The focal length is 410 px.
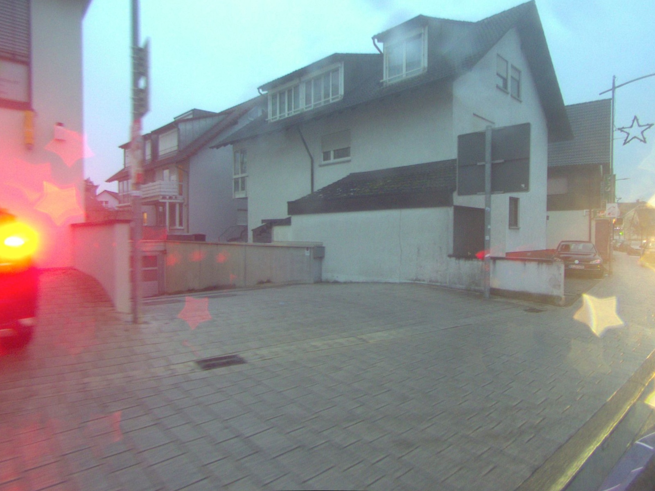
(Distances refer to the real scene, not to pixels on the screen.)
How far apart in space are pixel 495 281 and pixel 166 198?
74.5ft

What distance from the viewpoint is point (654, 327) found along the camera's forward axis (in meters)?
7.20

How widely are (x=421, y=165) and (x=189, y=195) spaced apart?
17.9 meters

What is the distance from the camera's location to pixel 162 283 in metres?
22.6

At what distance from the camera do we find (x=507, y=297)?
977 centimetres

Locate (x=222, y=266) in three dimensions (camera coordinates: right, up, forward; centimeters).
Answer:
(-475, -92, 1823)

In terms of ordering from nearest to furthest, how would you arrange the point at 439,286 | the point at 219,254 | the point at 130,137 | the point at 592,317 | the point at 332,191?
the point at 130,137, the point at 592,317, the point at 439,286, the point at 332,191, the point at 219,254

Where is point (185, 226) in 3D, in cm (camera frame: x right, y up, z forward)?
(-970, 125, 2762)

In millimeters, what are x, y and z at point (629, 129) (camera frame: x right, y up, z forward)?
(13280, 4885, 17986)

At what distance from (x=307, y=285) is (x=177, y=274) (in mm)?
11847

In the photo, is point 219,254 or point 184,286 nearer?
point 219,254

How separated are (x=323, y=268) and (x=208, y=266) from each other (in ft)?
24.3

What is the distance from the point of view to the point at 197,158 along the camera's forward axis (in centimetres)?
2745

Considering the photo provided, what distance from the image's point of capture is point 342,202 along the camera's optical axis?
44.0 feet

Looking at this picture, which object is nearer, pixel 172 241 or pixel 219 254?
pixel 219 254

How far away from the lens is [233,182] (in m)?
24.1

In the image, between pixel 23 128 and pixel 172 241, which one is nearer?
pixel 23 128

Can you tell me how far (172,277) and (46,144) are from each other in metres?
13.8

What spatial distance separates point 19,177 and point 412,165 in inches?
464

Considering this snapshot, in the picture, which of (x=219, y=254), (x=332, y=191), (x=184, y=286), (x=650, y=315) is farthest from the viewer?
(x=184, y=286)

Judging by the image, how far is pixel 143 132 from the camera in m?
5.55

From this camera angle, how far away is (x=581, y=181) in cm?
2720

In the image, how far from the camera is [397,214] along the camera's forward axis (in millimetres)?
12012
